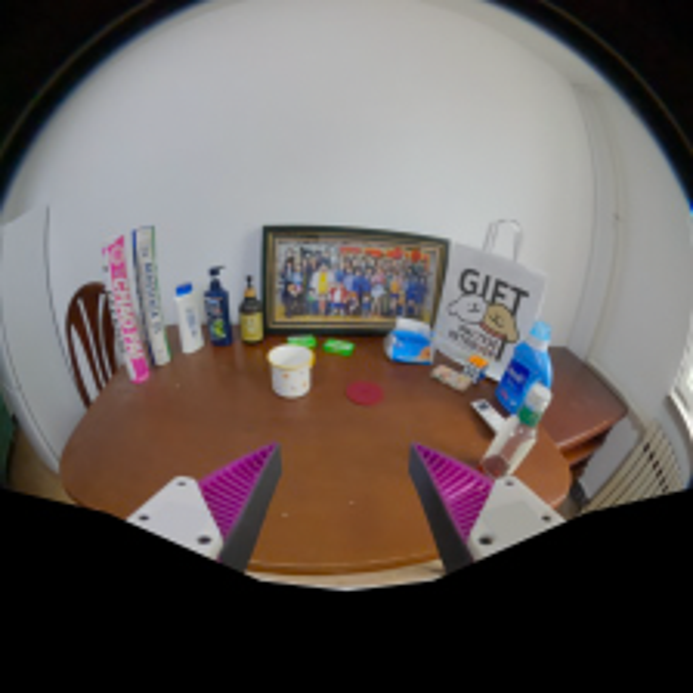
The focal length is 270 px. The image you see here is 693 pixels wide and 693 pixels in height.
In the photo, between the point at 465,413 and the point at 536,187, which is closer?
the point at 465,413

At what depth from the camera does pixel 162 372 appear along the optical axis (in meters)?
0.60

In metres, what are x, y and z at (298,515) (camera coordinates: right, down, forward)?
(-0.075, 0.257, 0.345)

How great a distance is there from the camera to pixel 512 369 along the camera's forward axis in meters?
0.58

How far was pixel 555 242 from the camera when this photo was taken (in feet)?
2.89

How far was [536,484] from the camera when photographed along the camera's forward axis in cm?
38.4

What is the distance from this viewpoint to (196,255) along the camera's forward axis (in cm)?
77.6

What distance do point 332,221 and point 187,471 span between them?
0.78 m

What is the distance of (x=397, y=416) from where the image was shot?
0.57 meters

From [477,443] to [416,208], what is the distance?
72.9 centimetres

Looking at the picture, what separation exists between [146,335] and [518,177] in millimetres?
1387

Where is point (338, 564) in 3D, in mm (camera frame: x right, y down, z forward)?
(-13, 302, 277)

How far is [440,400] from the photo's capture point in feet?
2.04

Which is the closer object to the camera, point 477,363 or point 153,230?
point 153,230

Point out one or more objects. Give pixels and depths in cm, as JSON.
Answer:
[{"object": "dark-framed group photograph", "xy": [354, 283], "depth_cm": 83.3}, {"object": "white paper gift bag", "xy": [493, 307], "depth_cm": 65.7}, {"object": "round brown wooden table", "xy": [326, 465], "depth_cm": 43.9}, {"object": "small white cylindrical cup", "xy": [292, 369], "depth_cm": 54.2}]

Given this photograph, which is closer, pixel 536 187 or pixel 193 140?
pixel 193 140

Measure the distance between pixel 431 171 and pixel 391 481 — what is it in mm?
900

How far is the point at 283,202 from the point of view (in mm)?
746
